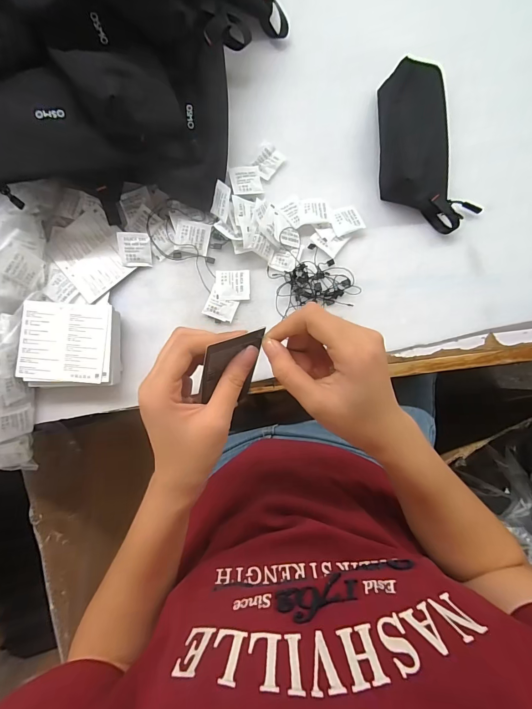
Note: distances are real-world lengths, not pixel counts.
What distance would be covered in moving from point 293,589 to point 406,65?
564 millimetres

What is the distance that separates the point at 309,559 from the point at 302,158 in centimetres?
46.3

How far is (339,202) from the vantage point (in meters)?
0.444

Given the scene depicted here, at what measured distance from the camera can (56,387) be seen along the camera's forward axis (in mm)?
432

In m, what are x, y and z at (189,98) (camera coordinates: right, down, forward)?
(-0.087, -0.293, 0.387)

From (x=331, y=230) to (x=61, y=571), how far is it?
2.354 feet

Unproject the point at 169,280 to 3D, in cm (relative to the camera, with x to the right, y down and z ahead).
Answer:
(-12.5, -9.6, 44.0)

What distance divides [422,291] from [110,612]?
18.30 inches

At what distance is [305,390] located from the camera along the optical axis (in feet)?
0.748

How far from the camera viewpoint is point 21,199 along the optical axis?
41.5 centimetres

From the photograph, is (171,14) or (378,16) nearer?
(171,14)

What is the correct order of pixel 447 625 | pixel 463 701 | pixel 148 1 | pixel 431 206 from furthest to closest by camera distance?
pixel 431 206 > pixel 148 1 > pixel 447 625 > pixel 463 701

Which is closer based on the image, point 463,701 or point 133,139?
point 463,701

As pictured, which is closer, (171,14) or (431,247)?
(171,14)

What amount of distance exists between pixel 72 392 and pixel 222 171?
13.26 inches

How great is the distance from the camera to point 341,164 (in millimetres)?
448

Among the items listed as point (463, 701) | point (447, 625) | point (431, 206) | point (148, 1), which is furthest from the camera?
point (431, 206)

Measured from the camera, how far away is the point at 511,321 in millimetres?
422

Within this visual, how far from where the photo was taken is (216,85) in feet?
1.304

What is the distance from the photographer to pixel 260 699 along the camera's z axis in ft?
0.578

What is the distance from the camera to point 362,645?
0.198 m

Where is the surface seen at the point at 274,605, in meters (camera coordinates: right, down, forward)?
(0.005, 0.164, 0.221)

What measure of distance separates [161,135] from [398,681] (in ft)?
1.598
